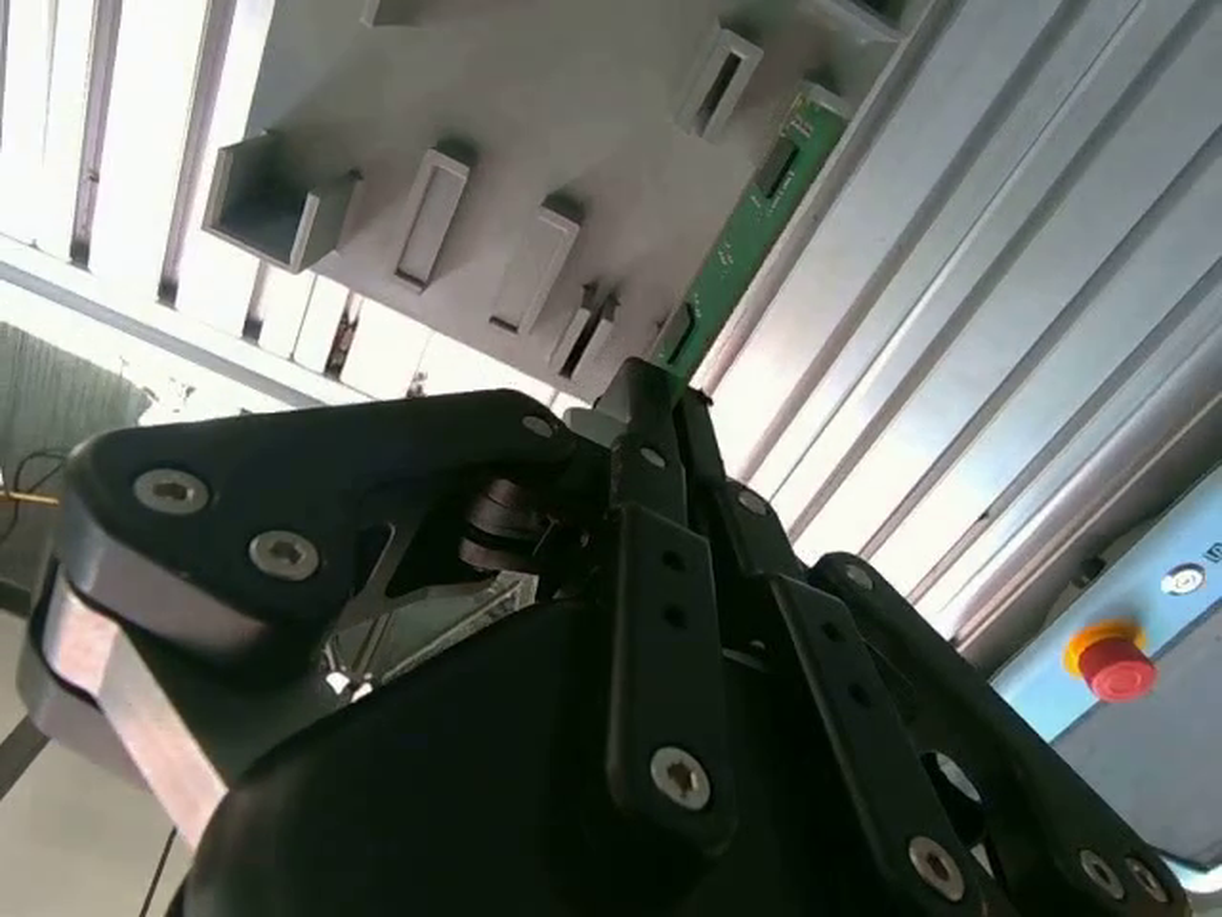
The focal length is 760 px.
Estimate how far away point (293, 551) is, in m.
0.076
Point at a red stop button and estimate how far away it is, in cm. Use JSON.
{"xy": [1114, 667], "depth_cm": 34.3}
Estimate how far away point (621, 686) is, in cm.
7.2
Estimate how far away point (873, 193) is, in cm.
30.0
